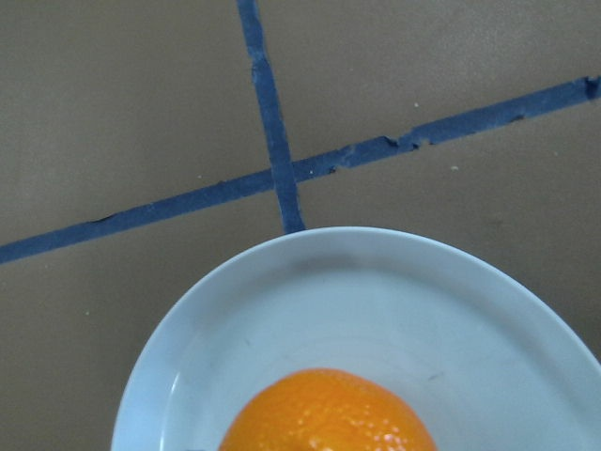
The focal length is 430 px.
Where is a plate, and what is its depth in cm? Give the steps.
Location: (376, 301)
Opposite edges: (149, 339), (578, 339)
Size in the image = 578 − 149 = 429 px
Actual size ≈ 15.7 cm
Depth = focal length × actual size ÷ size in the image = 430 × 15.7 ÷ 429 = 15.7 cm
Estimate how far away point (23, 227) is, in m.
0.231
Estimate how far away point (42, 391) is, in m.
0.212
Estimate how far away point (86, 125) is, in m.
0.231
